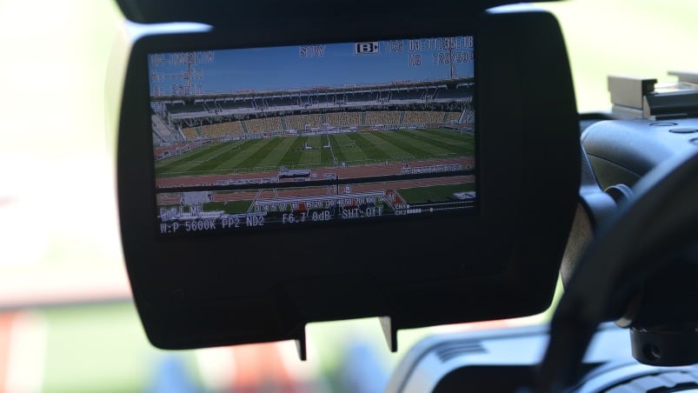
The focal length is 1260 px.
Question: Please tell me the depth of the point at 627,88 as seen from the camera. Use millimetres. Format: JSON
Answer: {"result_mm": 351}

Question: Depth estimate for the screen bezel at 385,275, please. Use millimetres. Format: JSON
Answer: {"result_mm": 314}

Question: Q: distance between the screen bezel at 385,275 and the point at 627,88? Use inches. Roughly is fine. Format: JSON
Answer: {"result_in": 4}

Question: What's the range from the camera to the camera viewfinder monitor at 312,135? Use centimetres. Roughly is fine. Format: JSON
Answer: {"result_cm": 30}

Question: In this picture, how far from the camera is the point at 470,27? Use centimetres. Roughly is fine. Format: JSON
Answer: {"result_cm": 30}

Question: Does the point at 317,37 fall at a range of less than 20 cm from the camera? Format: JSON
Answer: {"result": false}

